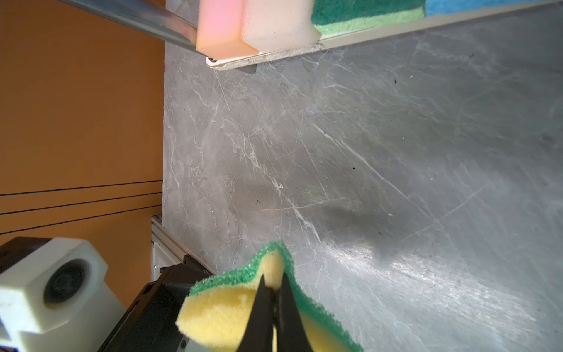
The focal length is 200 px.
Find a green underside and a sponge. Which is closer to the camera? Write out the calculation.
Green underside: pixel (241, 275), depth ~ 10.2 cm
Sponge: pixel (339, 16), depth ~ 13.7 cm
Compare the depths: 10.2 < 13.7
Answer: green underside
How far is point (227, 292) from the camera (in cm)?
10.2
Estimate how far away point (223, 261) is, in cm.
37.8
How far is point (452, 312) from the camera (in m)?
0.170
